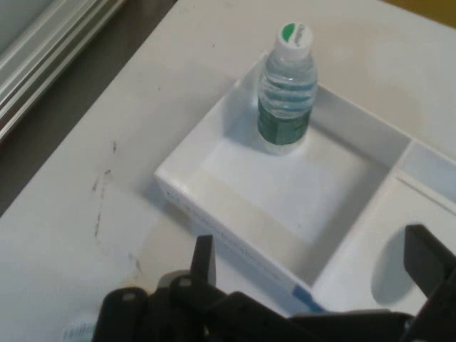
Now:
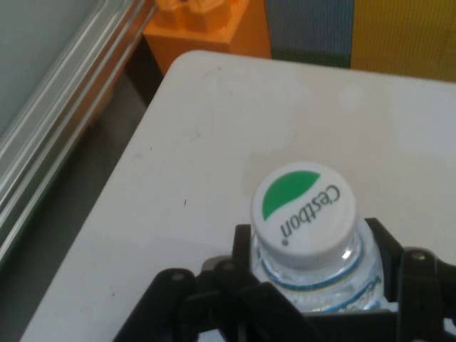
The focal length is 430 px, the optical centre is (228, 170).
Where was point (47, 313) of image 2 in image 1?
[112, 92]
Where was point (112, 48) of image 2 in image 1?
out of view
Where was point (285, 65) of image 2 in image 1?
out of view
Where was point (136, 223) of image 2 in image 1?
[178, 51]
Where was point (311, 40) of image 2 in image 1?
out of view
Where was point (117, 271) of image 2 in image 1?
[163, 77]
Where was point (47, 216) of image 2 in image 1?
[93, 50]
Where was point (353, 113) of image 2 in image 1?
[341, 11]
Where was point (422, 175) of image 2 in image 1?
[373, 59]
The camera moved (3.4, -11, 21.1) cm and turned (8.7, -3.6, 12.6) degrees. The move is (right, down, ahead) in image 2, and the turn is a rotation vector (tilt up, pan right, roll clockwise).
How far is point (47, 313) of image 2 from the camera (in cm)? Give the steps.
Match in image 1: (112, 92)
Lens distortion: small
With the camera's turn undone = (112, 92) rotated by (-8.7, 3.6, -12.6) degrees = (135, 182)
Disparity in y = 182 − 313 = -131 px
Pixels from centre = 182 − 170 = 12 px
Depth = (focal length × move down − pixels from centre × move ahead) ÷ disparity = (430 × (-11) − 12 × 21.1) ÷ (-131) = (-4730 − 253.2) ÷ (-131) = -4983.2 ÷ (-131) = 38.0 cm
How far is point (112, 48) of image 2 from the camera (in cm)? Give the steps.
Match in image 1: out of view, so can't triangulate
Depth by eye ≈ 65.1 cm
